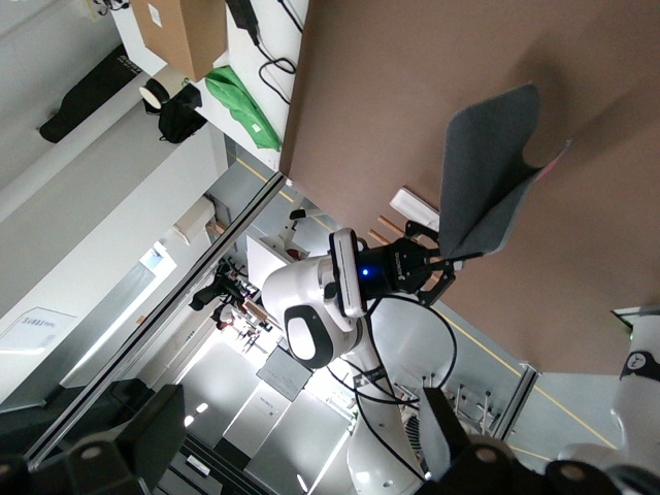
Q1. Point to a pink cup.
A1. I'd need a view that shows the pink cup, and this one doesn't.

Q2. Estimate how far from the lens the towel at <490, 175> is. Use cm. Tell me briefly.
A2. 55.5 centimeters or so.

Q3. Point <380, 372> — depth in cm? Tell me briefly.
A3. Somewhere near 71.9 centimeters.

